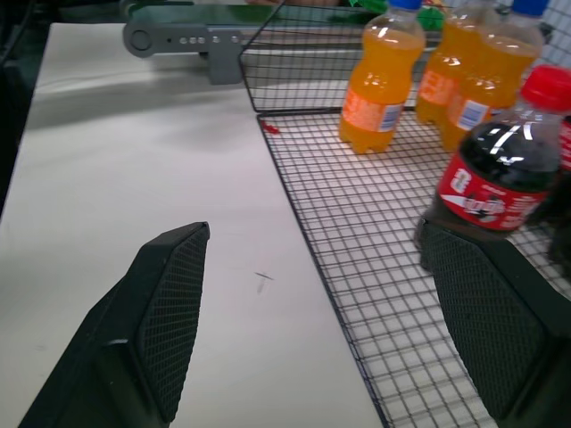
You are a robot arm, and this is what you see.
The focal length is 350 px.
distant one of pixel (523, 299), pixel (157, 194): pixel (157, 194)
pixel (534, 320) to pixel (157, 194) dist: 11.7 inches
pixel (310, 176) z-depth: 14.0 inches
